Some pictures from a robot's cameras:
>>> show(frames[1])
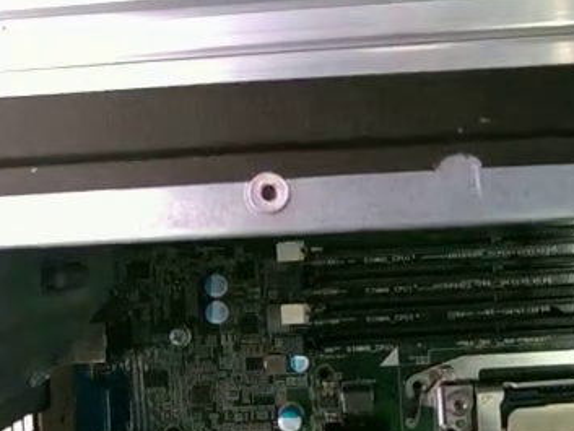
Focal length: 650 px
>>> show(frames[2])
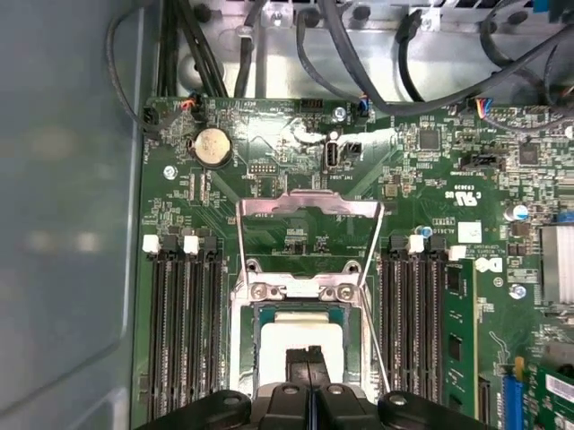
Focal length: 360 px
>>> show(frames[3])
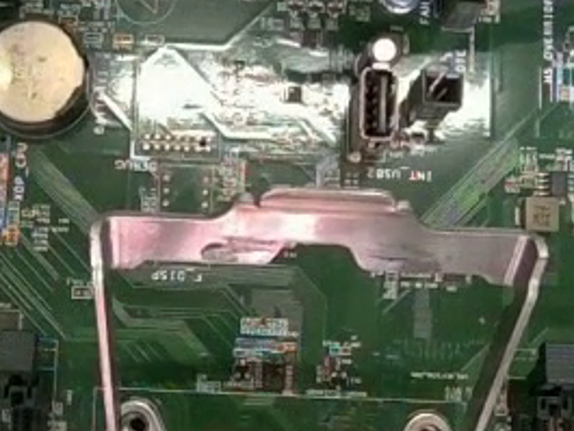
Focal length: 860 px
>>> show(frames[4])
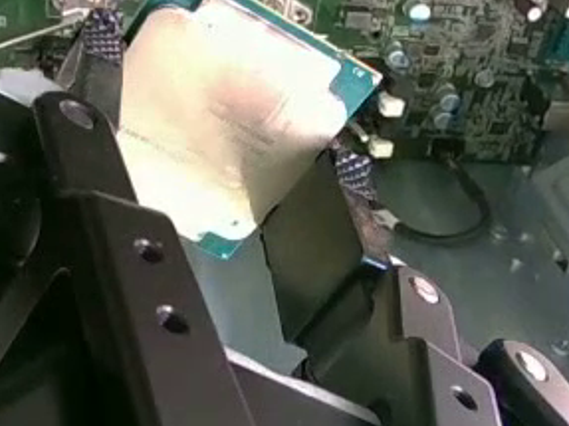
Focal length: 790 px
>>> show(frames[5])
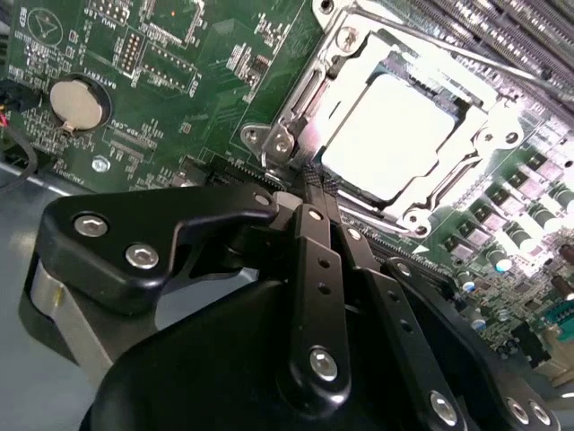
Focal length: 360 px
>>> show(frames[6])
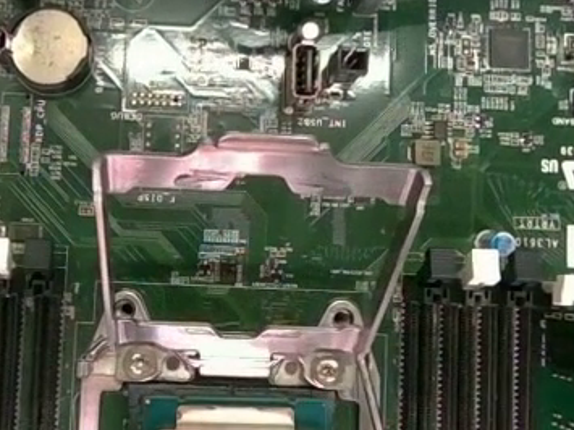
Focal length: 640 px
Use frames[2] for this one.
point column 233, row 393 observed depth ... 104 mm.
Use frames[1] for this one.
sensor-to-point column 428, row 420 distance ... 220 mm.
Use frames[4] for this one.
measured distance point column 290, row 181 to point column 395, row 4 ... 183 mm.
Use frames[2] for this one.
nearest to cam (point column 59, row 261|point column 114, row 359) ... Point column 59, row 261.
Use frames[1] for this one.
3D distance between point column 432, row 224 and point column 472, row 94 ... 16 mm.
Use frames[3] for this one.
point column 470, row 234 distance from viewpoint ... 170 mm.
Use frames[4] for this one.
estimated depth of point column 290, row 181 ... 157 mm.
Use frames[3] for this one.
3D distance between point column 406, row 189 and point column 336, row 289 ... 24 mm.
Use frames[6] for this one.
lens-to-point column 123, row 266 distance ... 161 mm.
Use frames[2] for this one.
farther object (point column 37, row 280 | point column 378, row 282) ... Point column 378, row 282.
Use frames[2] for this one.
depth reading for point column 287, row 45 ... 220 mm.
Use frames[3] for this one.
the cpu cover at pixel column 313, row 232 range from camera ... 168 mm.
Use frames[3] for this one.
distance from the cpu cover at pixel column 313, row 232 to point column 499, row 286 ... 38 mm.
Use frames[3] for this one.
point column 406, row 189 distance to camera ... 172 mm.
